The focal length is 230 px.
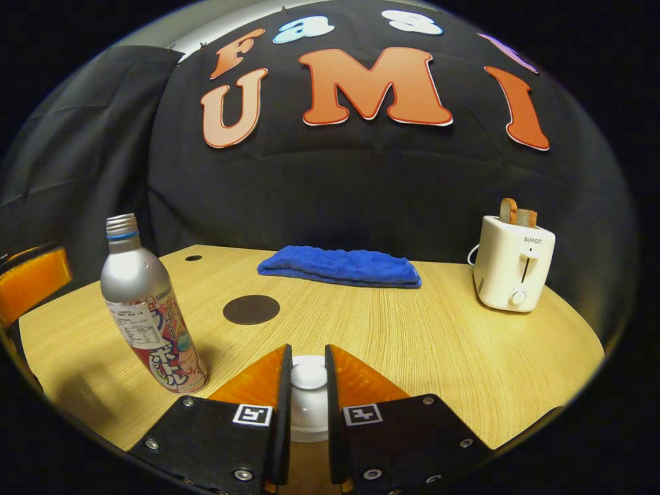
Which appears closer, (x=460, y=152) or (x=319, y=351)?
(x=319, y=351)

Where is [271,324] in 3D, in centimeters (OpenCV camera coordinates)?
(-8.4, 12.9, 30.0)

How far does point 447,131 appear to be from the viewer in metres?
0.39

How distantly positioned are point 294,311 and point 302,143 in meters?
0.47

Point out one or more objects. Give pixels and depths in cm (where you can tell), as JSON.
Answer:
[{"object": "dark round coaster", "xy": [251, 309], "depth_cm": 33.9}, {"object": "white teacup lid", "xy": [309, 384], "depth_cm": 10.2}, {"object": "folded blue towel", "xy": [339, 267], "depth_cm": 47.1}, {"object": "bottle", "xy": [148, 309], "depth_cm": 11.0}, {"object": "wooden table", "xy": [448, 344], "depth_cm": 23.8}, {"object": "white toaster", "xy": [513, 261]}]

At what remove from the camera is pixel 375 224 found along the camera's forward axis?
551 millimetres

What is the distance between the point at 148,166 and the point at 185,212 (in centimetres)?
37.8

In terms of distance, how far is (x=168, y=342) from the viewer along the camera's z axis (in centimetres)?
12.2

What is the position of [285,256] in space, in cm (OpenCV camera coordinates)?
(-10.9, 2.4, 53.1)

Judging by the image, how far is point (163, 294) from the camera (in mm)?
125

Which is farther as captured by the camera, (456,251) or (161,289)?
(456,251)

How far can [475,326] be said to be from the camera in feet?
0.88

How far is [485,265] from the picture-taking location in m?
0.34

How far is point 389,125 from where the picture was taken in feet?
1.45

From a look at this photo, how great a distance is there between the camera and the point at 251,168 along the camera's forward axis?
0.59m

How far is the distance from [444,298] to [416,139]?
39.7 cm

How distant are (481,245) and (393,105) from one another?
16.40 inches

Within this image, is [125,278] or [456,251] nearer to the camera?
[125,278]
